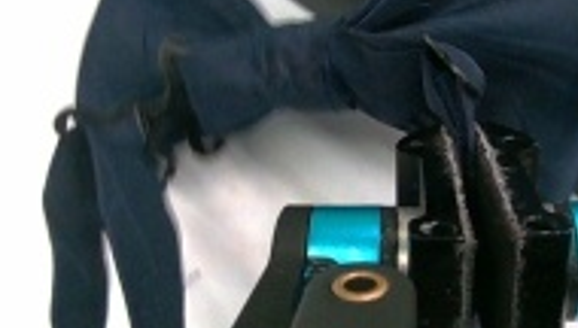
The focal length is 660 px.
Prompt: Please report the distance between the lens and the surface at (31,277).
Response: That's 0.141 metres.

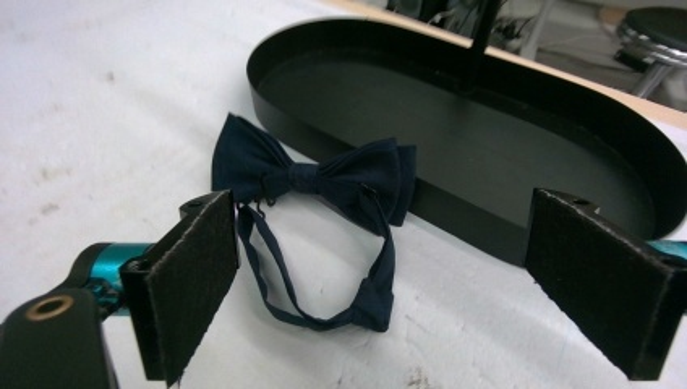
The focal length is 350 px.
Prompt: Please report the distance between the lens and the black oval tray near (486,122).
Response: That's 0.271 metres.

